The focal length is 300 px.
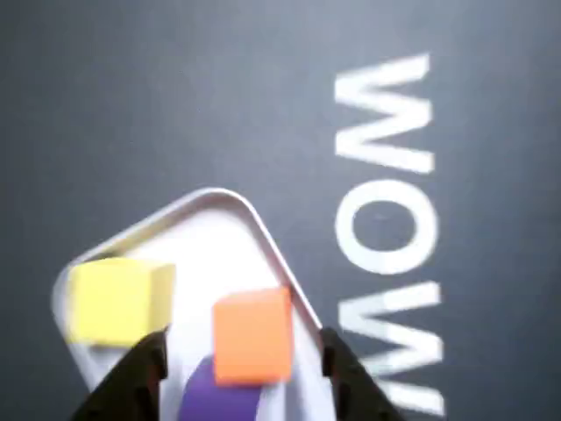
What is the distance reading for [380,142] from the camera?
0.459 ft

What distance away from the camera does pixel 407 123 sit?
14.1 centimetres

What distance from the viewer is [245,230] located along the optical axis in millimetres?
141

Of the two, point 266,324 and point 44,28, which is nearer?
point 266,324

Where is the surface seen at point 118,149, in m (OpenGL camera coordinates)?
(-0.072, 0.029, -0.138)

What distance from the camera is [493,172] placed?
14.0cm

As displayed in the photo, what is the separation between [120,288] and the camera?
0.112 m

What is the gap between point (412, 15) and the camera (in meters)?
0.146

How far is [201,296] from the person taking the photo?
13.9cm

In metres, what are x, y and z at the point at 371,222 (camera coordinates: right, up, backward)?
(0.042, -0.003, -0.138)

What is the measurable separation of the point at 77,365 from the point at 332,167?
0.474 feet

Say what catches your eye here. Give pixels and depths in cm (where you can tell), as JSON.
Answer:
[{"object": "orange block", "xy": [252, 334], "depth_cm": 10.4}, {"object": "yellow block", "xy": [117, 299], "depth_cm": 11.2}, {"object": "purple block", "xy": [219, 396]}]

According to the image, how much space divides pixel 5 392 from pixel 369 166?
0.193 m

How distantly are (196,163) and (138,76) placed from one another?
0.162 ft

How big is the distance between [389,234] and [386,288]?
2.4 centimetres

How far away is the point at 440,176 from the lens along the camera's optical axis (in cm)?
13.9
